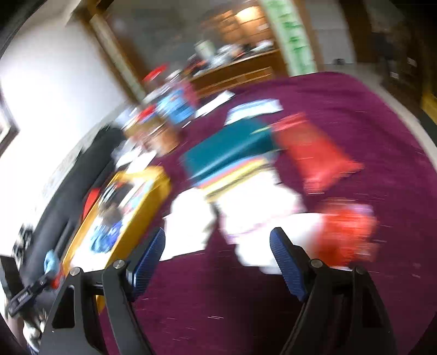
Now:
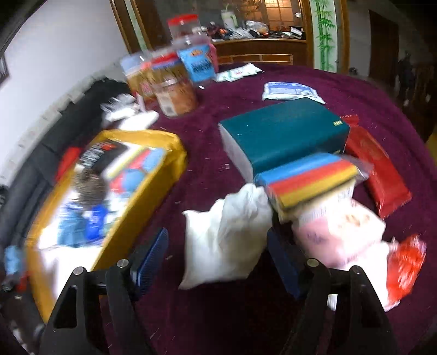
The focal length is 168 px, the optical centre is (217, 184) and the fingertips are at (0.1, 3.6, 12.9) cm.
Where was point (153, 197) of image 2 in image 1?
[147, 211]
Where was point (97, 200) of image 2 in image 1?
[114, 220]
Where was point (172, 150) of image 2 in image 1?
[157, 179]
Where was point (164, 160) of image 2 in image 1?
[152, 187]
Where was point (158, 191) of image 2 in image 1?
[150, 207]
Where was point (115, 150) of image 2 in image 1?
[125, 187]
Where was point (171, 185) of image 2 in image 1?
[159, 203]
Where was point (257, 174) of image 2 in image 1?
[199, 182]
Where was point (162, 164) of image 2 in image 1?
[150, 190]
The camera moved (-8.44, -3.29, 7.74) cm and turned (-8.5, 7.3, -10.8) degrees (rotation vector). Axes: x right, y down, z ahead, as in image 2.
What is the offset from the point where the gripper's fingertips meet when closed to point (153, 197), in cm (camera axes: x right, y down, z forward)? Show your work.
Match in image 1: (147, 211)
Lens distortion: too large to triangulate
Depth ≈ 17.2 cm
Right of the camera ≈ -6.9 cm
Down from the camera ≈ 1.4 cm
Offset = (right, down, depth) - fingertips = (-6.9, 1.4, 17.2) - (0.1, 3.6, 12.9) = (-7.0, -2.2, 4.3) cm
Between the fingers? no
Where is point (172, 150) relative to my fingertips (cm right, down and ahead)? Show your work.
Match in image 1: (157, 179)
Lens distortion: too large to triangulate
Depth ≈ 19.1 cm
Right of the camera ≈ -5.3 cm
Down from the camera ≈ -4.0 cm
Offset = (right, down, depth) - fingertips = (-5.3, -4.0, 19.1) - (0.1, 3.6, 12.9) = (-5.4, -7.6, 6.2) cm
Between the fingers? no
